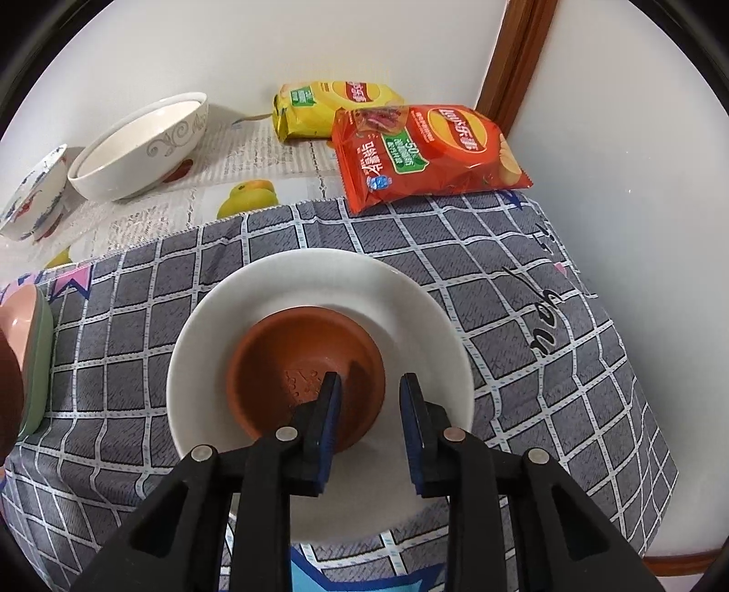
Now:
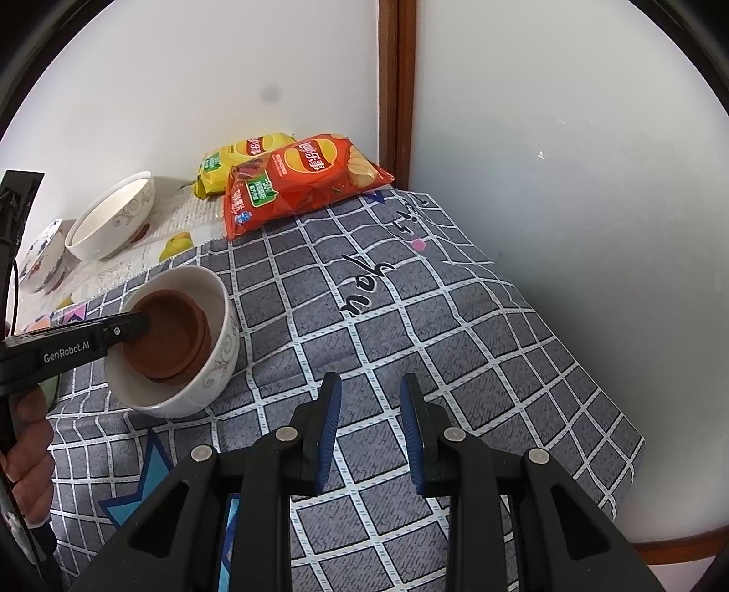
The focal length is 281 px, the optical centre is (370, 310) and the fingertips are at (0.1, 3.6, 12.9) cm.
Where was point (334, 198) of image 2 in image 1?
[478, 188]
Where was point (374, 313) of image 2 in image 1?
[558, 353]
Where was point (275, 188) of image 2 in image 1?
[424, 156]
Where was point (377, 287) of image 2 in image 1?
[557, 322]
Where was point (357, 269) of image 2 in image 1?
[529, 292]
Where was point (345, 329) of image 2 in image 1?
[537, 371]
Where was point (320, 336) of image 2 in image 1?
[517, 380]
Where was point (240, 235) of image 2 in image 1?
[370, 206]
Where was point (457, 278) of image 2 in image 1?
[602, 319]
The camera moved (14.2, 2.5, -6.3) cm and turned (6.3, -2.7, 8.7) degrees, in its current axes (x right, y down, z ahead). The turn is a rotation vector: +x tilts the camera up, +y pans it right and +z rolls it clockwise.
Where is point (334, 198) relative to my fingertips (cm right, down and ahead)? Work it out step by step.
Match in image 1: (478, 188)
Lens distortion: too large to triangulate
Depth by eye ≈ 31.1 cm
Right of the camera ≈ -4.2 cm
Down from the camera ≈ -13.2 cm
From the fingertips = (right, down, depth) − fingertips = (-4.2, -13.2, 31.1) − (0.1, 3.6, 12.9) = (-4.3, -16.8, 18.2) cm
Would the fingertips close on that exact spot? no
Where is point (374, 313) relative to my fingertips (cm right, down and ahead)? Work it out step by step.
Match in image 1: (558, 353)
Lens distortion: too large to triangulate
Depth by eye ≈ 21.9 cm
Right of the camera = (x − centre x) × depth ÷ focal length = (374 − 370) × 21.9 ÷ 281 = 0.3 cm
Down from the camera = (y − centre y) × depth ÷ focal length = (313 − 310) × 21.9 ÷ 281 = 0.2 cm
From the fingertips = (right, down, depth) − fingertips = (0.3, 0.2, 21.9) − (0.1, 3.6, 12.9) = (0.2, -3.4, 9.0) cm
Would the fingertips close on that exact spot? no
